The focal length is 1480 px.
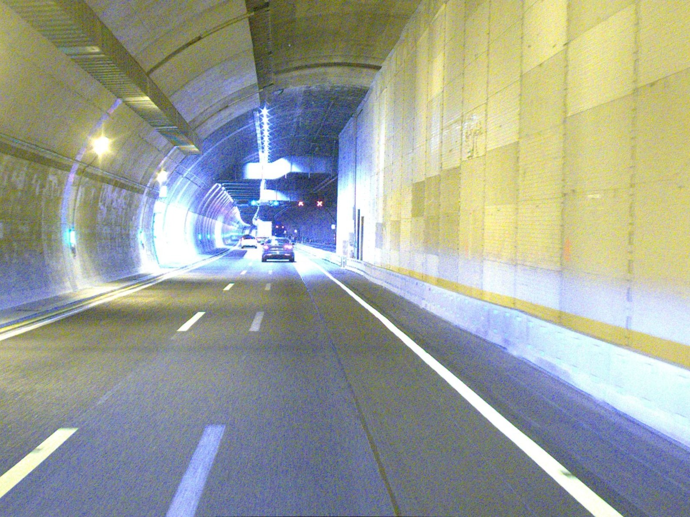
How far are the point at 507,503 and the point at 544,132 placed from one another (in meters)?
14.9

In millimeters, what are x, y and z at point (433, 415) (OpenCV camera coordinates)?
(757, 1343, 12703)

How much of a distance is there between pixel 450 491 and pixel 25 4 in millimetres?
15289

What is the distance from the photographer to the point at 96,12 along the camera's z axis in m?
25.4

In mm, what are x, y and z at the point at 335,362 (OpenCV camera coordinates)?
(-116, 1262, 18001)

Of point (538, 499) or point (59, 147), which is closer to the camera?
point (538, 499)

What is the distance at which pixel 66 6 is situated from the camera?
22.4 metres

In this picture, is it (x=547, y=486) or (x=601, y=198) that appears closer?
(x=547, y=486)

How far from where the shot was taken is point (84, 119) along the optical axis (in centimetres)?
3364

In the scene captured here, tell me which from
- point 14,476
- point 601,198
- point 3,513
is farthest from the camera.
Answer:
point 601,198

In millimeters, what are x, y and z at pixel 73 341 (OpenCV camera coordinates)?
(-3902, 1182, 21155)

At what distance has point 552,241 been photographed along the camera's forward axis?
21.8 meters

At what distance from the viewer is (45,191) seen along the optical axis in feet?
107

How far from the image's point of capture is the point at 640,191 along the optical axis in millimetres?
16207

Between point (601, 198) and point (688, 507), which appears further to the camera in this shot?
point (601, 198)

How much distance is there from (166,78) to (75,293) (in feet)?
22.2

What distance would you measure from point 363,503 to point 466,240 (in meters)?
24.8

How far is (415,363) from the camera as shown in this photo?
17899 millimetres

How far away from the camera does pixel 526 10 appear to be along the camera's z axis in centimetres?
2498

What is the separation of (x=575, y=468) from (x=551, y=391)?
489 centimetres

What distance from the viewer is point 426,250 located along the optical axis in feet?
141

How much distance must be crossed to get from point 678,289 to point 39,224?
66.8 feet

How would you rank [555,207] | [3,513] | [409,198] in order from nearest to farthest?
1. [3,513]
2. [555,207]
3. [409,198]
